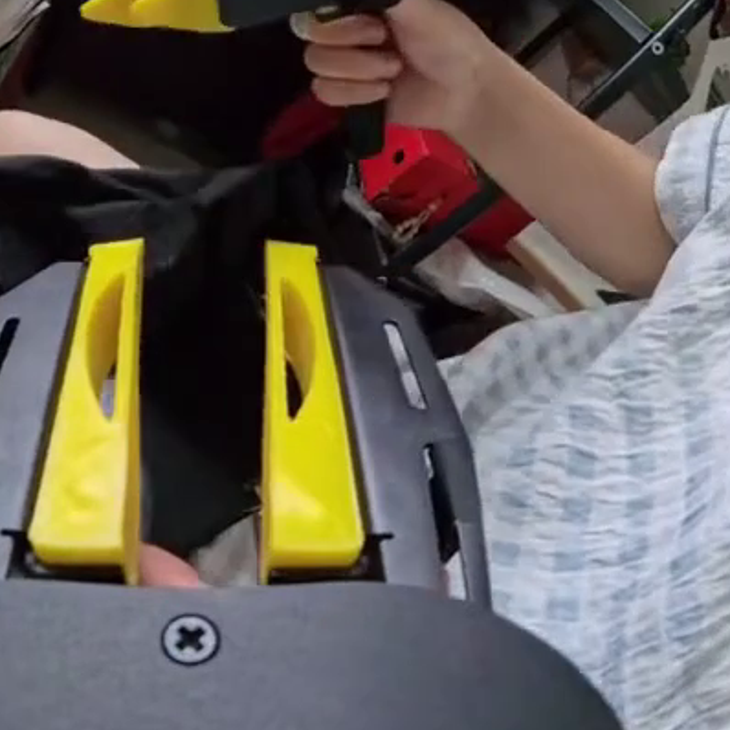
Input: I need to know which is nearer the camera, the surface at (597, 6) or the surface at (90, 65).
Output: The surface at (597, 6).
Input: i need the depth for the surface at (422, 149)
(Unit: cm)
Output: 68.2cm.
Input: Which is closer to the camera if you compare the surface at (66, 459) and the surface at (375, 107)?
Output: The surface at (66, 459).
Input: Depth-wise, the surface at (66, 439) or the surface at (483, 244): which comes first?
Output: The surface at (66, 439).
